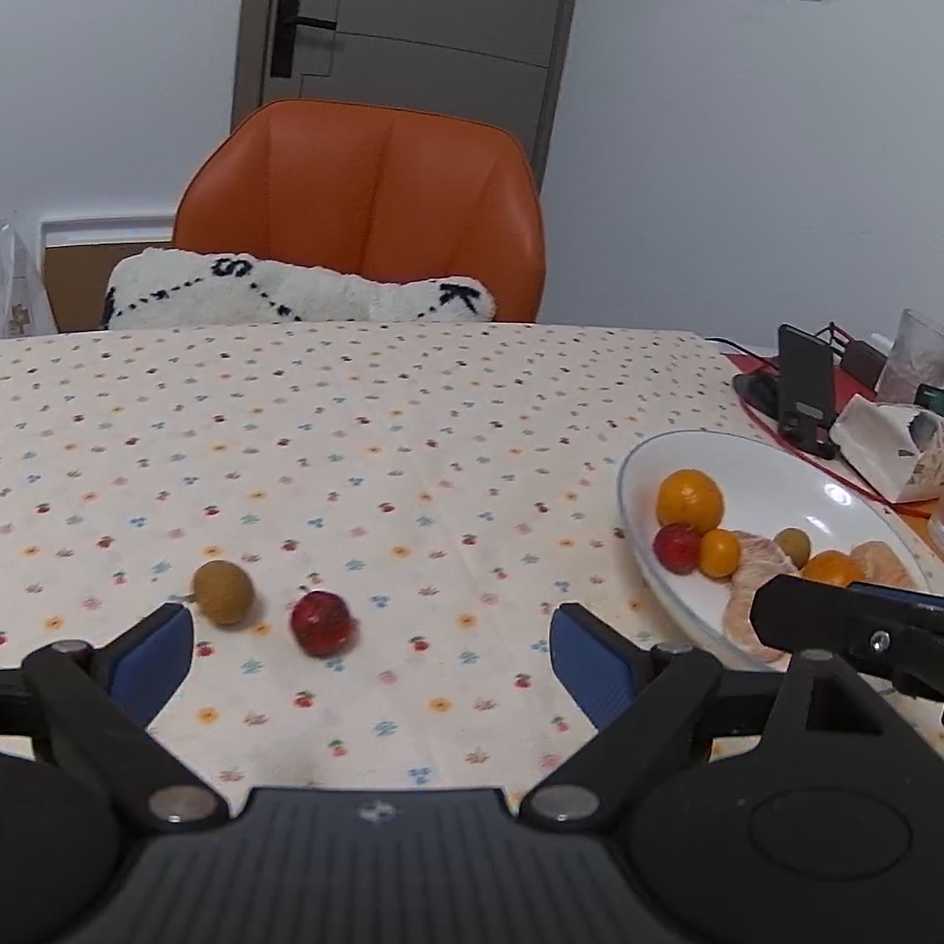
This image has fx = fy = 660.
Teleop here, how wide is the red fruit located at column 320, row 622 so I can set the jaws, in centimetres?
Approx. 2.3 cm
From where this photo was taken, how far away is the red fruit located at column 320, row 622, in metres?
Approx. 0.247 m
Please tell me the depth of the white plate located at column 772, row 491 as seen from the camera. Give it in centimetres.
Approx. 35.6 cm
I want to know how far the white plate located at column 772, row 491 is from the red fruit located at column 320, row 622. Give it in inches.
Approx. 11.6 in
